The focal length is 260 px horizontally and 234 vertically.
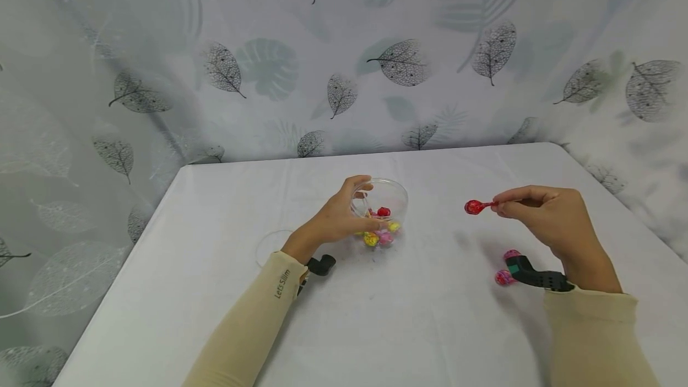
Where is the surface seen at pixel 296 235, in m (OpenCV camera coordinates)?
(-0.075, 0.074, 0.410)

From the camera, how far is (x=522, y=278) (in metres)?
0.346

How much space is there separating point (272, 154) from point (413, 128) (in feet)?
1.299

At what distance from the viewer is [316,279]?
1.508 feet

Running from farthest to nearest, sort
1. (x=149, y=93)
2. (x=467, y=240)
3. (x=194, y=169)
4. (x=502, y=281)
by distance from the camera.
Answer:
1. (x=194, y=169)
2. (x=149, y=93)
3. (x=467, y=240)
4. (x=502, y=281)

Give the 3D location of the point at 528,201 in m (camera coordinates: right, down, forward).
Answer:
(0.266, 0.013, 0.381)

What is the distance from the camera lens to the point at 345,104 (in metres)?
0.627

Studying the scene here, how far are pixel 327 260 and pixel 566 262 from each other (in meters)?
0.325

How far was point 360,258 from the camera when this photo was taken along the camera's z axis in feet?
1.588

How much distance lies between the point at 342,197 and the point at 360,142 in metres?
0.341

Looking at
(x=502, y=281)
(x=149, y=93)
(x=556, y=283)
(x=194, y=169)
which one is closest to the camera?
(x=556, y=283)

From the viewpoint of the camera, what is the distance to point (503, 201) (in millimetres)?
394

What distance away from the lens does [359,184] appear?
0.458 metres

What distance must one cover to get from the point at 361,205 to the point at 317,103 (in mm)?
316

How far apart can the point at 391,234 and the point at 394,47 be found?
1.392ft

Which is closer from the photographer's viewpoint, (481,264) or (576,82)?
(481,264)

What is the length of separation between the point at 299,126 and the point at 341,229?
40.5 centimetres

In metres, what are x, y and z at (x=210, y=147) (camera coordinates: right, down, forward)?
(-0.354, -0.135, 0.681)

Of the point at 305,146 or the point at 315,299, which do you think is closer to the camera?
the point at 315,299

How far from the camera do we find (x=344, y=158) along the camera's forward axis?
0.699 m

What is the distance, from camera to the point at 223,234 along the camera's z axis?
539mm

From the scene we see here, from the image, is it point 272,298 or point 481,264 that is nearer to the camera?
point 272,298

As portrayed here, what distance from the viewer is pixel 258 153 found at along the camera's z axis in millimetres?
724
